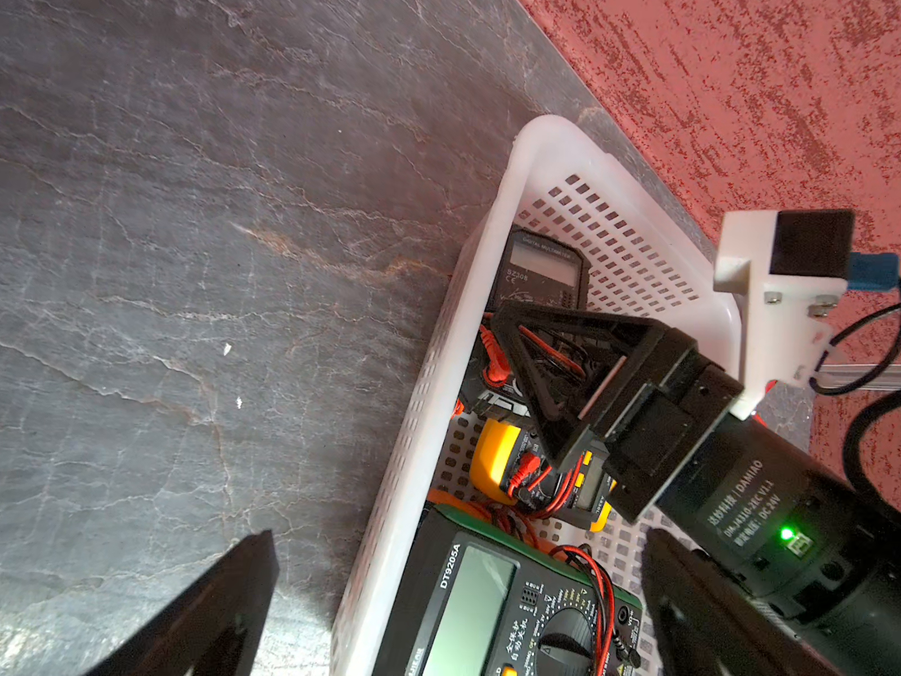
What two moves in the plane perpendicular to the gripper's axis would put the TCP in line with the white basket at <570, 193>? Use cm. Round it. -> The alignment correction needed for the white basket at <570, 193> in the tool frame is 8 cm right and 5 cm up.
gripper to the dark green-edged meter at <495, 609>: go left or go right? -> The lateral correction needed for the dark green-edged meter at <495, 609> is to the right.
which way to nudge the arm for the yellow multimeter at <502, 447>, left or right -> In this image, the yellow multimeter at <502, 447> sits on the gripper's right.
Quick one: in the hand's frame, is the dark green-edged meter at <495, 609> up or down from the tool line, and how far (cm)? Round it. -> The up/down move of the end effector in its own frame that lines it up with the dark green-edged meter at <495, 609> is 12 cm down.
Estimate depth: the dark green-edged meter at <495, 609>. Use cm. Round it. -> From where the picture was taken, the dark green-edged meter at <495, 609> is about 20 cm away.
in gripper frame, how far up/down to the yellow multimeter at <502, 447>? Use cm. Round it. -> The TCP, moving up or down in the gripper's own frame to center on the yellow multimeter at <502, 447>, needs to go 9 cm down.
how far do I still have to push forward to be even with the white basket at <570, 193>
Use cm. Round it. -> Along where the gripper points, the separation between its tips and the white basket at <570, 193> is 20 cm.
